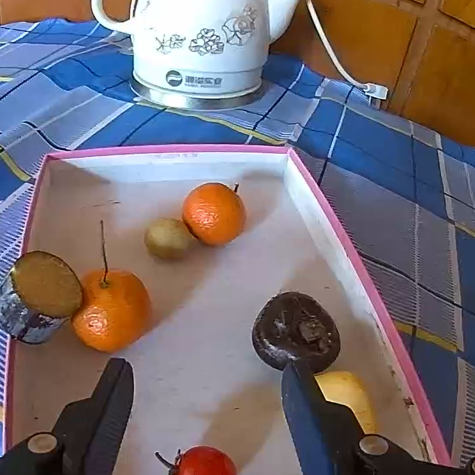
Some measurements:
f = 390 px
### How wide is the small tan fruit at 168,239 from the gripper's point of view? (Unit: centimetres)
2.7 centimetres

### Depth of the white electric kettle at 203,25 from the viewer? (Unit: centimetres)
32.2 centimetres

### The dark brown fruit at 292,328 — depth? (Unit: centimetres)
18.7 centimetres

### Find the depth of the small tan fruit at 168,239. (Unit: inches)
8.9 inches

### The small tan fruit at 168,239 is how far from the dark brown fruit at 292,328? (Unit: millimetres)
87 millimetres

